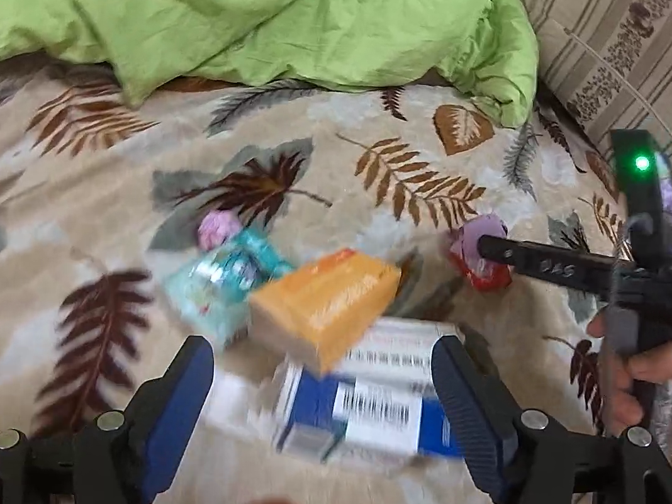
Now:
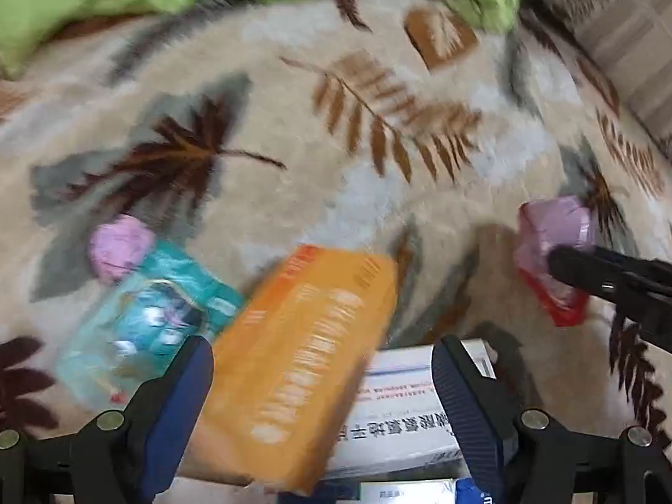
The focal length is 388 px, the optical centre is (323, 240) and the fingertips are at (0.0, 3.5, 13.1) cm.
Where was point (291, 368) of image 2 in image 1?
[330, 302]
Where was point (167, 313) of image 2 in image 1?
[247, 267]
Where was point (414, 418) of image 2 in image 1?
[398, 357]
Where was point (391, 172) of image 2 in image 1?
[405, 218]
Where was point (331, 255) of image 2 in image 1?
[359, 256]
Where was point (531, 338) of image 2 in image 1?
[498, 341]
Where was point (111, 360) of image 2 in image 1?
[204, 289]
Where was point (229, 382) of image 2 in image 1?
[295, 294]
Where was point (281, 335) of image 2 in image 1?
[326, 284]
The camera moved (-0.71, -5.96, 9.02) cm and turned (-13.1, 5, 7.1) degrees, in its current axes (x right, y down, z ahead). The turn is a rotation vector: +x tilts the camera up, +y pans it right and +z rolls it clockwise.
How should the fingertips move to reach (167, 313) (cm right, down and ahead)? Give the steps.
In image 1: (247, 267)
Lens distortion: small
Corrected for the turn = (247, 267) rotated by (13.1, -5, -7.1) degrees = (209, 189)
Disparity in y = 189 - 313 = -124 px
Pixels from centre = 189 - 240 = -51 px
Depth = (focal length * move down - pixels from centre * move ahead) / disparity = (388 * (-5.96) - (-51) * 9.02) / (-124) = (-2312.48 - (-460.02)) / (-124) = -1852.46 / (-124) = 14.9 cm
Right of the camera: about -6.4 cm
Down from the camera: about 3.0 cm
From the fingertips = (right, down, depth) - fingertips = (-6.4, 3.0, 14.9) - (0.0, 3.5, 13.1) = (-6.4, -0.5, 1.8) cm
If I closed now, would that point be between the fingertips? no
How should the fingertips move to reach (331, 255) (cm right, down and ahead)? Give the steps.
In image 1: (359, 256)
Lens distortion: small
Corrected for the turn = (359, 256) rotated by (13.1, -5, -7.1) degrees = (321, 164)
Disparity in y = 164 - 255 = -91 px
Pixels from centre = 164 - 240 = -76 px
Depth = (focal length * move down - pixels from centre * move ahead) / disparity = (388 * (-5.96) - (-76) * 9.02) / (-91) = (-2312.48 - (-685.52)) / (-91) = -1626.96 / (-91) = 17.9 cm
Right of the camera = (x - centre x) * depth / focal length = (331 - 323) * 17.9 / 388 = 0.4 cm
Down from the camera = (y - centre y) * depth / focal length = (255 - 240) * 17.9 / 388 = 0.7 cm
From the fingertips = (right, down, depth) - fingertips = (0.4, 0.7, 17.9) - (0.0, 3.5, 13.1) = (0.4, -2.8, 4.8) cm
If I closed now, would that point be between the fingertips? no
